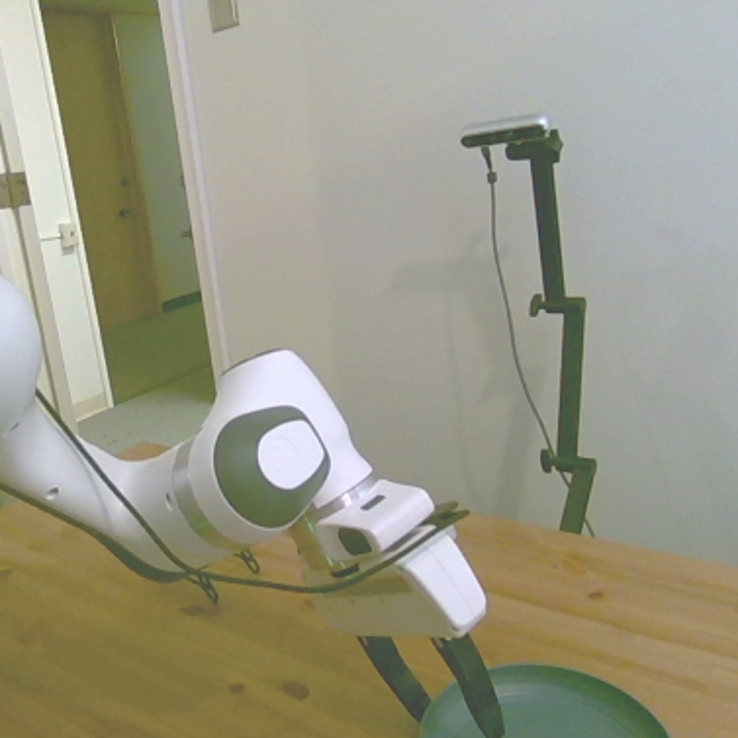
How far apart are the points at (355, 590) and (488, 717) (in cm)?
13.6
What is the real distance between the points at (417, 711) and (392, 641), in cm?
6.1
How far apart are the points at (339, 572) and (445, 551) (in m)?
0.10
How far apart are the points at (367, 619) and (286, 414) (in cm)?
20.5
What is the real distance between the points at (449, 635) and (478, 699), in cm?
5.7
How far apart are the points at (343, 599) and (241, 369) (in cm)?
22.4
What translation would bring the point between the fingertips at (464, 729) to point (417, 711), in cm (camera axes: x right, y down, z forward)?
-3.2, 0.0, 3.1
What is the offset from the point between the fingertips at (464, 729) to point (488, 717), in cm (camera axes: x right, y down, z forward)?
0.6, -3.1, -4.5
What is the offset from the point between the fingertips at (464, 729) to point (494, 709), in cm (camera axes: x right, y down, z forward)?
1.1, -3.5, -4.1
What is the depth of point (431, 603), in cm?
55.7
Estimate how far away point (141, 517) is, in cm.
58.4
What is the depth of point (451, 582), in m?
0.55
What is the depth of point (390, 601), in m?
0.60
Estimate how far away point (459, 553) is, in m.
0.56
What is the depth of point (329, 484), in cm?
60.2
